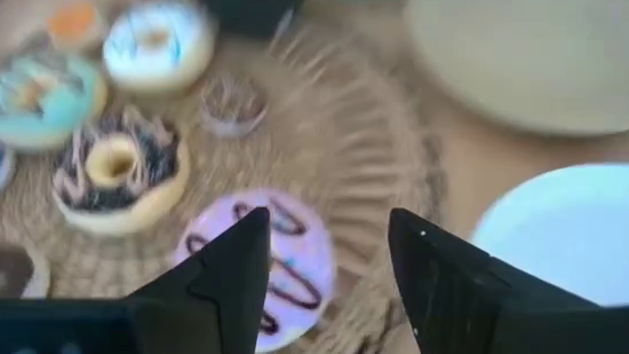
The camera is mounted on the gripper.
Question: Camera distance of the white plate at pixel column 571, row 226?
Answer: The camera is 0.197 m from the white plate at pixel column 571, row 226.

Question: The chocolate-iced donut at pixel column 124, row 168 less wide than 0.1 m? (Y/N)
Answer: Y

